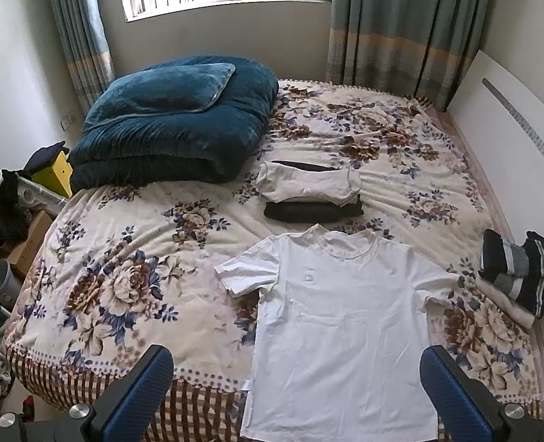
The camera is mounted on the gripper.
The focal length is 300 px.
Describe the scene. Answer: A white short-sleeved shirt is spread out on a bed, with folded clothes placed beyond it and off to the right. A bulky dark teal bundle of bedding sits at the far left, and curtains hang along the back wall. Two dark gripper fingers reach in from the bottom corners.
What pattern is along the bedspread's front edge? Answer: The front edge has a brown and white checked pattern.
Would you say the surface at [160, 179] sits under 80 inches away from the camera? True or false? Answer: True.
Distance of the white T-shirt seen at [342, 333] from camera < 60 inches? True or false? Answer: True.
How much further from the lens than the surface at [386, 439] is the folded cream garment seen at [308, 182] (inches)? Roughly is fine. Say it as you would aloud. Answer: Eighteen inches.
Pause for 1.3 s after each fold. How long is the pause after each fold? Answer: The pause after each fold is 1.3 s.
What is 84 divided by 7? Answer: It's 12.
Depth of the floral bedspread seen at [122, 280] from the viewer (inches)? Roughly is fine. Say it as you would aloud. Answer: Thirty-three inches.
